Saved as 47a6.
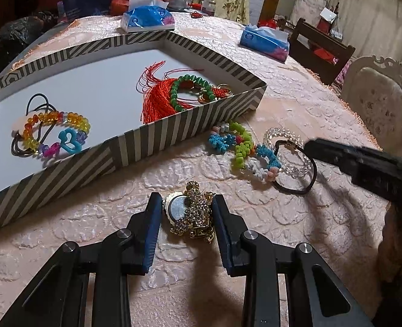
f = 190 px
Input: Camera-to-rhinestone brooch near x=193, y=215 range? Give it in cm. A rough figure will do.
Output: 11 cm
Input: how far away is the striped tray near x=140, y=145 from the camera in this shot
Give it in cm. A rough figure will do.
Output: 13 cm
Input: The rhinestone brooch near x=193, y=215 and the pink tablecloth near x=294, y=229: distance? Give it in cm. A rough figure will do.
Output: 9 cm
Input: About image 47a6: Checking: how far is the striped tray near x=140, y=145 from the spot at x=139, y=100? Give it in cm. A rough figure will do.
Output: 8 cm
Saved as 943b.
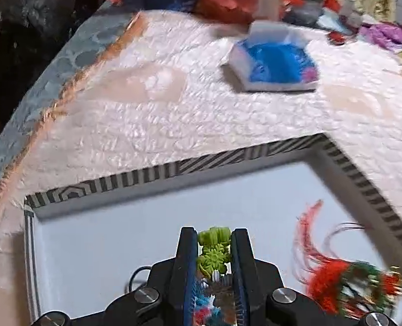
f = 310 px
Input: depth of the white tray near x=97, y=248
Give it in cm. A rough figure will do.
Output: 25 cm
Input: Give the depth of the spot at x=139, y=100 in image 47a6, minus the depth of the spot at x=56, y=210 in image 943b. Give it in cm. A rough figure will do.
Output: -7 cm
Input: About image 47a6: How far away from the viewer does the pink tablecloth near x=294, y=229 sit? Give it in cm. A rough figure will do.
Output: 13 cm
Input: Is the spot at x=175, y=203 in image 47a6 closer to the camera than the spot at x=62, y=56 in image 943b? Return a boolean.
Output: True
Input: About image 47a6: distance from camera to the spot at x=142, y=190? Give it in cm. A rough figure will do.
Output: 13 cm
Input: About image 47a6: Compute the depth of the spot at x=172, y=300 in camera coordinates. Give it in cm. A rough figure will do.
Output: 9 cm
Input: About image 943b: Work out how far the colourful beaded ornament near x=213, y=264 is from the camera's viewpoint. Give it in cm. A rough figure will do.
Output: 12 cm
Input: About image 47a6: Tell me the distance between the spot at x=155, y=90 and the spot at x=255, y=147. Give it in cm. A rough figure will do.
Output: 12 cm
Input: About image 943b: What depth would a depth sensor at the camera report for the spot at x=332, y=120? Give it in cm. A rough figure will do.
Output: 43 cm
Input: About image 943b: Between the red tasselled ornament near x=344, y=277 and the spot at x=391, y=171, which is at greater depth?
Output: The spot at x=391, y=171
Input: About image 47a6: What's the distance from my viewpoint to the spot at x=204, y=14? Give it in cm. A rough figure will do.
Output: 67 cm
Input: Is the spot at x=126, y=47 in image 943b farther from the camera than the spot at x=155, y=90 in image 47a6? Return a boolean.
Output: True
